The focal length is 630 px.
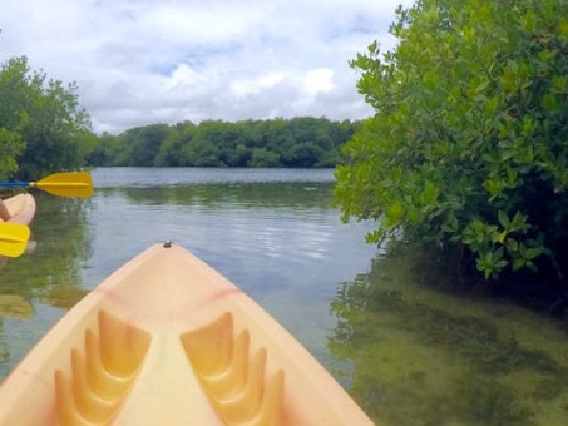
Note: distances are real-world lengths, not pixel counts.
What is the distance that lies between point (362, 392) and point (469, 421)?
1.99 feet

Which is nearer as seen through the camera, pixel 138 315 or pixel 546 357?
pixel 138 315

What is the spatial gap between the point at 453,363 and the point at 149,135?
69.3 metres

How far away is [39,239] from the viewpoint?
1011 cm

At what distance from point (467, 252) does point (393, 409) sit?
11.2 feet

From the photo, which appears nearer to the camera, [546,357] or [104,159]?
[546,357]

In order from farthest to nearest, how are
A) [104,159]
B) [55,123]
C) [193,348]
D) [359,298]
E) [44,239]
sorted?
[104,159] > [55,123] > [44,239] > [359,298] > [193,348]

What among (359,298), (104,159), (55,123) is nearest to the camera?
(359,298)

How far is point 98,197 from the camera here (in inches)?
836

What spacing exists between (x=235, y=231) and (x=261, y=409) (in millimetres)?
8677

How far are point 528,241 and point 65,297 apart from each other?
13.5 ft

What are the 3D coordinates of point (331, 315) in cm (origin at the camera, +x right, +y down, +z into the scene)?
(38, 92, 581)

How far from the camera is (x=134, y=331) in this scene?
3710 mm

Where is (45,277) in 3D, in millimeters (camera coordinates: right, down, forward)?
(-2787, 755, 6980)

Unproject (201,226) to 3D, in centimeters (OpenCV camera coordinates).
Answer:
(-168, 27, 1243)

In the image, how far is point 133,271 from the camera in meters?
4.52

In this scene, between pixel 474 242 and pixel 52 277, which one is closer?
pixel 474 242

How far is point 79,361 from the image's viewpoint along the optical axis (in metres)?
2.99

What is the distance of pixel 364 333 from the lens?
5.21 m

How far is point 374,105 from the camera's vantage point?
726cm

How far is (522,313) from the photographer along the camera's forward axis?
5781 millimetres

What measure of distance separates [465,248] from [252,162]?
54685mm

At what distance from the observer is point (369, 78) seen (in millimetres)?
7179
